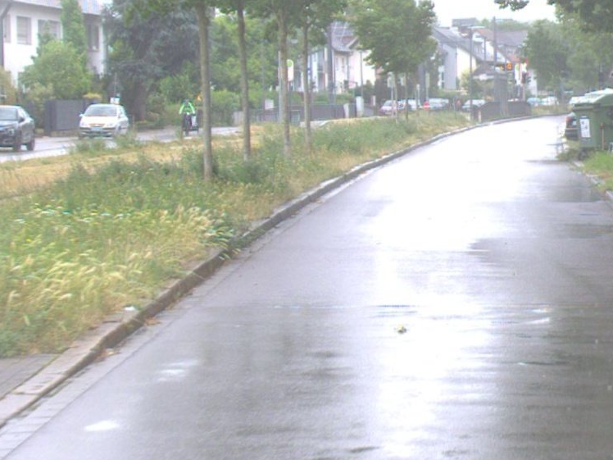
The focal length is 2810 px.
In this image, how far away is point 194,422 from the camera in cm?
1290

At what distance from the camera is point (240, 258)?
2482 cm

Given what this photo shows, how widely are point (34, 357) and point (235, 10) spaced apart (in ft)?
66.9

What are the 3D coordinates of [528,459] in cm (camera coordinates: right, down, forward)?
(92, 94, 1157)

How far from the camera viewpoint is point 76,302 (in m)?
17.3

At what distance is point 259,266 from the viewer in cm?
2482

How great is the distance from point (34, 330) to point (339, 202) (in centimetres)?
2178

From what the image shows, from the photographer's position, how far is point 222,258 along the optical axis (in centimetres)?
2400

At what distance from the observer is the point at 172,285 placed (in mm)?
20506

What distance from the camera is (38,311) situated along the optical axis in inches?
679

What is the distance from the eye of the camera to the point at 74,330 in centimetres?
1707

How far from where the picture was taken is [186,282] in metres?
21.0

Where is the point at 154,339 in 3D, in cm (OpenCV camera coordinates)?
(-94, 68, 1766)

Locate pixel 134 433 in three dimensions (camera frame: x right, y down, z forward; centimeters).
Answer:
(-77, 90, 1272)

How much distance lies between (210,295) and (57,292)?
425cm
